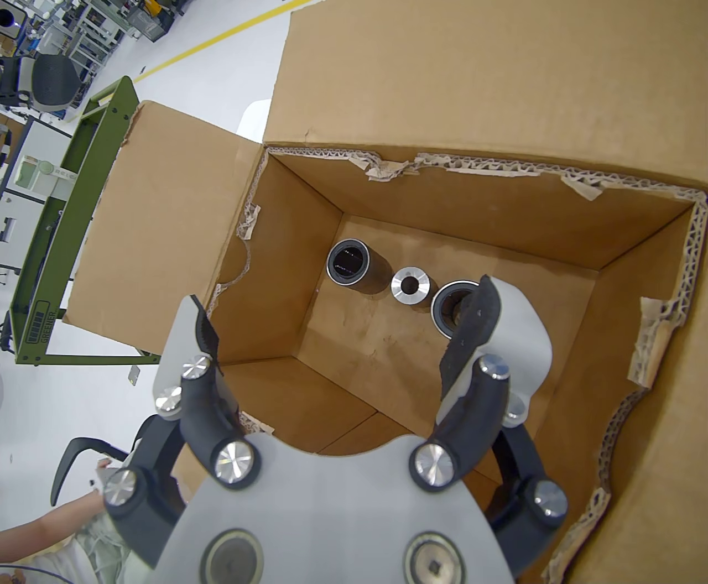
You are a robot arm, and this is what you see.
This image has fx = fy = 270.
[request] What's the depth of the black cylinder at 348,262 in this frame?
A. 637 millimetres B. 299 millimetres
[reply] B.
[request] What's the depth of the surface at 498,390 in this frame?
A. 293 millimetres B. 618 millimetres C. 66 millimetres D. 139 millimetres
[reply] C.
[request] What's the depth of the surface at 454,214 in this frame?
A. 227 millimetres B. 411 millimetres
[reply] A.
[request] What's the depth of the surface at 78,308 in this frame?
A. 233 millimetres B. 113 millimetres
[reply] A.
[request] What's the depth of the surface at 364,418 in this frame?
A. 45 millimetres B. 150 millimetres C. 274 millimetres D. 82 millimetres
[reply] C.
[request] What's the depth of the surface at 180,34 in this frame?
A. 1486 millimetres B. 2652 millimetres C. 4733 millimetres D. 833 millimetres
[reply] B.
